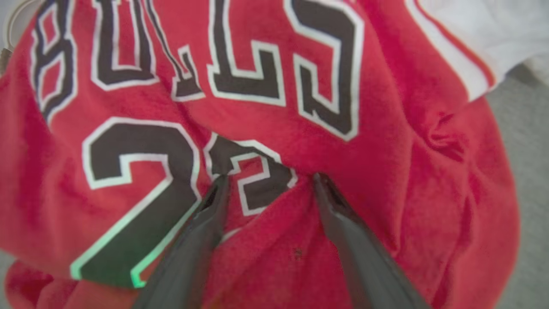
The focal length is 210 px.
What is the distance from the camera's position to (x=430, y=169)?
0.083 metres

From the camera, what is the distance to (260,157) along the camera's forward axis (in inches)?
3.68

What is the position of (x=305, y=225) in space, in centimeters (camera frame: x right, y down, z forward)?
(1.4, 3.3, 9.0)

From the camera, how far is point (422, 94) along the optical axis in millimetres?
83

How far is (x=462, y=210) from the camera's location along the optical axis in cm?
8.2

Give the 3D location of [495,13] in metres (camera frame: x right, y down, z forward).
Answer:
(0.097, -0.059, 0.083)

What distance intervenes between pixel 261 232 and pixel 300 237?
0.017m

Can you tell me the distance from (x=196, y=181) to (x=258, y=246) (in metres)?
0.038

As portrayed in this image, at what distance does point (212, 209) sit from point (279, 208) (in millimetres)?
28

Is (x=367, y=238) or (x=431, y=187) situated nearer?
(x=367, y=238)

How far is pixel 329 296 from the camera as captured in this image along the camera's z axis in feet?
0.257

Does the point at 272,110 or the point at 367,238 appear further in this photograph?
the point at 272,110

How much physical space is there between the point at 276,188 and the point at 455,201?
74 millimetres

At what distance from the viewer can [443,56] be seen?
0.257 feet

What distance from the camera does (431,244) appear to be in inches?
3.21

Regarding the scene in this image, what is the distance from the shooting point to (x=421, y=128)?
0.272 ft

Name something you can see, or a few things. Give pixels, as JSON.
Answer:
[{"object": "garment", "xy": [386, 150]}]
